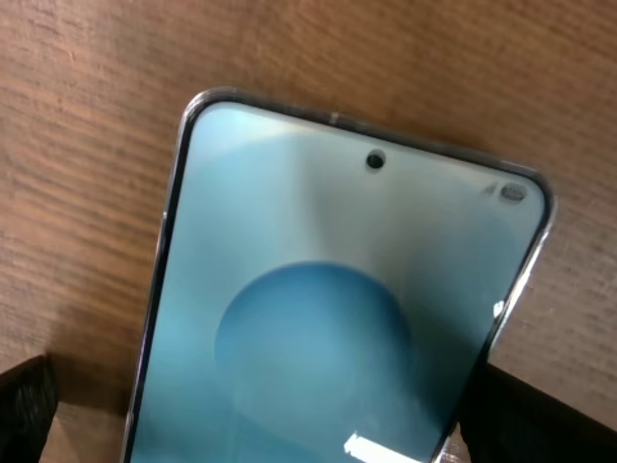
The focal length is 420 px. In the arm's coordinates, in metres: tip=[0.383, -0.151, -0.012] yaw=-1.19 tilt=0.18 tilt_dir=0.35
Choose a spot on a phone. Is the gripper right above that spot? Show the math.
Phone: pixel (352, 237)
Where the gripper would land: (258, 380)
Gap right in the image ~ 0.018 m
Gap up in the image ~ 0.036 m
Image right, in the arm's axes = (cos(yaw), sin(yaw)) = (cos(-1.19), sin(-1.19)) = (0.372, -0.928)
Image up, in the arm's axes = (-sin(yaw), cos(yaw)) = (0.928, 0.372)
Move = gap right * image right + gap up * image up = 0.018 * (0.372, -0.928) + 0.036 * (0.928, 0.372) = (0.040, -0.003) m
New position = tip + move = (0.383, -0.151) + (0.040, -0.003) = (0.423, -0.154) m
Distance to move = sqrt(0.040**2 + (-0.003)**2) = 0.040 m
Lined up (within 0.02 m)? 0.040 >= 0.02, so no
